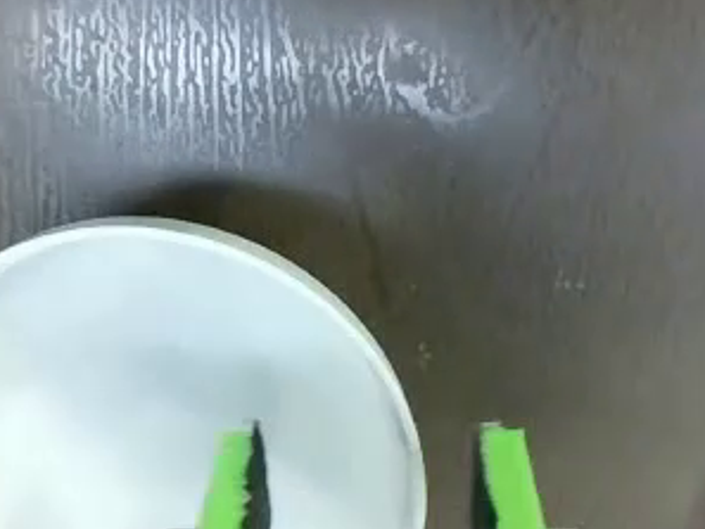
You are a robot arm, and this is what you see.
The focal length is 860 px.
**Tell which is farther away: the spot at pixel 525,328 or the spot at pixel 221,404.**
the spot at pixel 525,328

**the depth at the spot at pixel 48,518 (inches)?**
7.1 inches

**How far is the spot at pixel 20,477 from where the picture was taken (inches)?**
6.9 inches

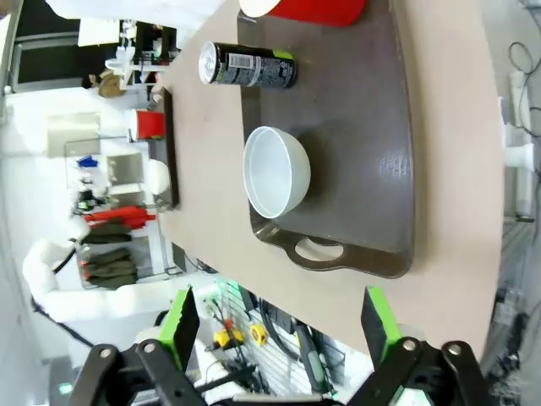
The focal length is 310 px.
**Tell which is farther away: the spot at pixel 51,69 or the spot at pixel 266,176.**
the spot at pixel 51,69

**the depth at the spot at pixel 210,235 (inches)?**
28.6 inches

**How far is the spot at pixel 314,52 from where the picture was taken (inches)?**
13.4 inches

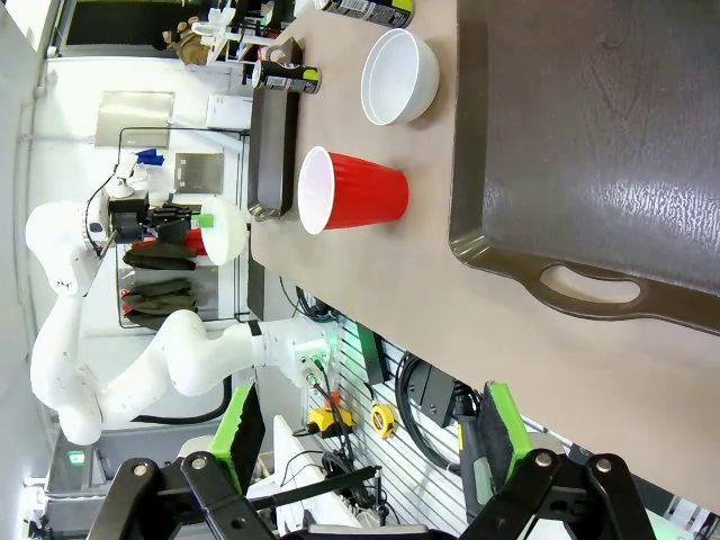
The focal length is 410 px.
**Tell which is farther away: the spot at pixel 293,462 or the spot at pixel 516,194.**
the spot at pixel 293,462

**the depth at the spot at pixel 608,367 (inches)?**
10.2 inches

**How far is the spot at pixel 612,466 from where the picture was taken (inches)?**
3.4 inches

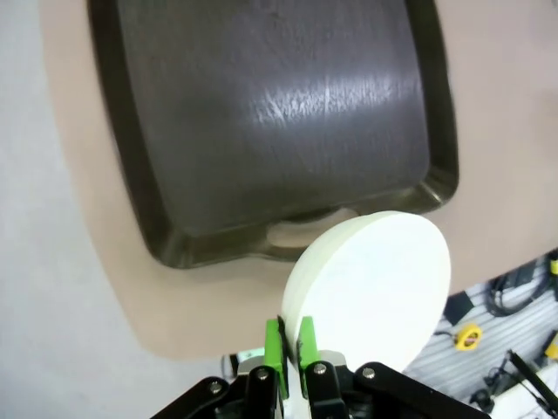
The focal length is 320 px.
**Tell which is farther away: the spot at pixel 300,233 or the spot at pixel 146,358.**
the spot at pixel 146,358

**the depth at the spot at pixel 21,90 (inches)?**
30.6 inches

**How far is the spot at pixel 530,205 from where the picture was taken (inches)?**
12.2 inches

